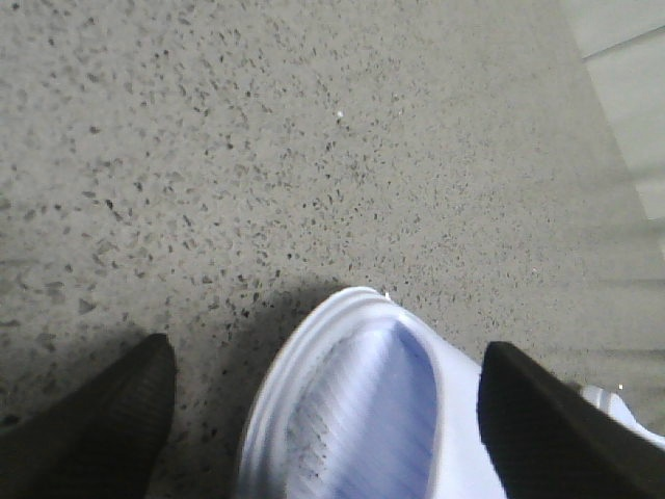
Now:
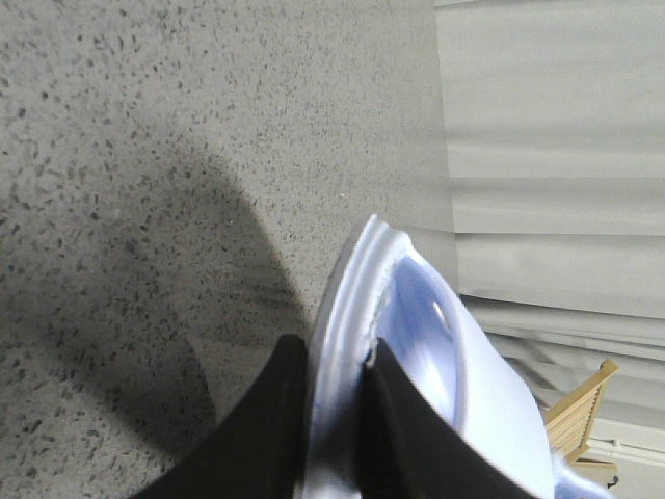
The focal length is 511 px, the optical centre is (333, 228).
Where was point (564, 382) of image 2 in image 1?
out of view
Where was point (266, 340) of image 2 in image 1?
hidden
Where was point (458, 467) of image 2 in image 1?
on the gripper
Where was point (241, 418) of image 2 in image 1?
on the gripper
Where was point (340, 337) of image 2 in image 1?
moved
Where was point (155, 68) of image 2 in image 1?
[355, 209]
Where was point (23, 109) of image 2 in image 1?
[277, 271]
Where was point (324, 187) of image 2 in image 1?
[515, 267]
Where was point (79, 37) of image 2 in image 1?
[302, 206]
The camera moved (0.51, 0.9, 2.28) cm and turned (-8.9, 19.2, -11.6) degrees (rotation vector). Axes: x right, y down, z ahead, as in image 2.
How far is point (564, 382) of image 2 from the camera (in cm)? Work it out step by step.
In image 1: out of view, so can't triangulate
Estimated depth ≈ 115.3 cm
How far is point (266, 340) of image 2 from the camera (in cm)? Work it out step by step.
In image 1: hidden, so can't triangulate
Estimated depth ≈ 25.7 cm
